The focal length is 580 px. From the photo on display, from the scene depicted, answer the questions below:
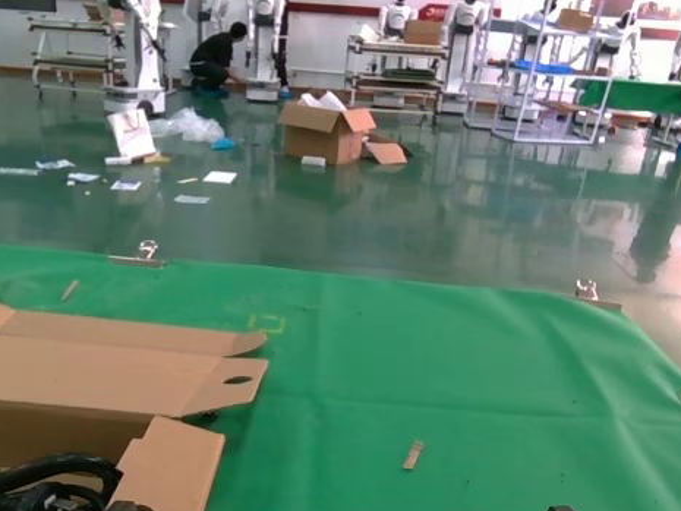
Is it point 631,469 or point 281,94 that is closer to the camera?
point 631,469

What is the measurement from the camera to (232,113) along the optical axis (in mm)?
5624

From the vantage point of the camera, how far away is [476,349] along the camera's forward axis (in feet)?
2.034

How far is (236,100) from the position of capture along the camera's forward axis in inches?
245.34

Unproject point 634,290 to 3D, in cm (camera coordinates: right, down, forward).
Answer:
(142.7, 17.3, 285.6)

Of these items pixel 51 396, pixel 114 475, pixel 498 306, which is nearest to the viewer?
pixel 114 475

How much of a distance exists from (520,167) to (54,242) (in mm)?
3607

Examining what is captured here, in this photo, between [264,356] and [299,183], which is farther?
[299,183]

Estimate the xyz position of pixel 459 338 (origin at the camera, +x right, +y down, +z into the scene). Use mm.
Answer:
(130, 92, 637)

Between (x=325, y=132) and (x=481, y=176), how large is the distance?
125.7 centimetres

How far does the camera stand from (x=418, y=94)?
6.069 m

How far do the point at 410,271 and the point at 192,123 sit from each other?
8.925 ft

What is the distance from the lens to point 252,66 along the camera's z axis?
611.4 centimetres

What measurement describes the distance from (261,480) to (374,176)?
3.862 meters

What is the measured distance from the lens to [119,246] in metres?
2.645

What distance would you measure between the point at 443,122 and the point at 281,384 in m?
5.906

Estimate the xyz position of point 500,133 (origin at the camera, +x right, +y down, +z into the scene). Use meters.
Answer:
(1.548, -1.182, 5.725)

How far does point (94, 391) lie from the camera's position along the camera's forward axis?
0.421m

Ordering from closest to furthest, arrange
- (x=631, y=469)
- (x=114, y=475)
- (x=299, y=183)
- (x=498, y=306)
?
(x=114, y=475), (x=631, y=469), (x=498, y=306), (x=299, y=183)

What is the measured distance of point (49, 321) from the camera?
0.577 m

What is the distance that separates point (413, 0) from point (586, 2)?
1.684 metres

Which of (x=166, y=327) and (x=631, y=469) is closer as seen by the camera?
(x=631, y=469)

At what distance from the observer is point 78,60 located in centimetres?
579.9
